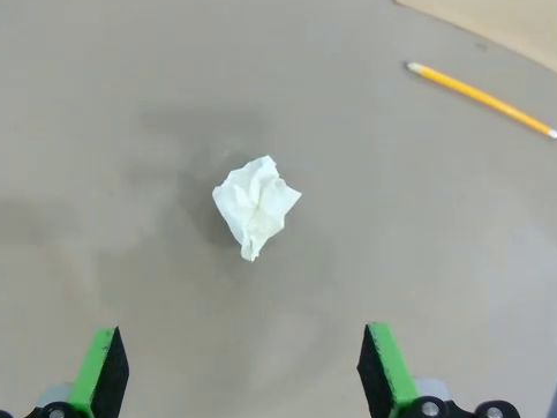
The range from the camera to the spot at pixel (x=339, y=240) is 11.5 inches.
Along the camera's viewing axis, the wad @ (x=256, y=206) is 10.2 inches out.
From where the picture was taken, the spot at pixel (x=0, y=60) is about 9.0 inches away.
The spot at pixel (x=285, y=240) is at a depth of 11.1 inches.
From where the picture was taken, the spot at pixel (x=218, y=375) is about 10.9 inches away.
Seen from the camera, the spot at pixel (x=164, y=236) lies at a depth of 10.4 inches.
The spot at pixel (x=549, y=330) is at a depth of 13.9 inches.
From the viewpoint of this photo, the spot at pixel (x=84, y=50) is 9.6 inches away.
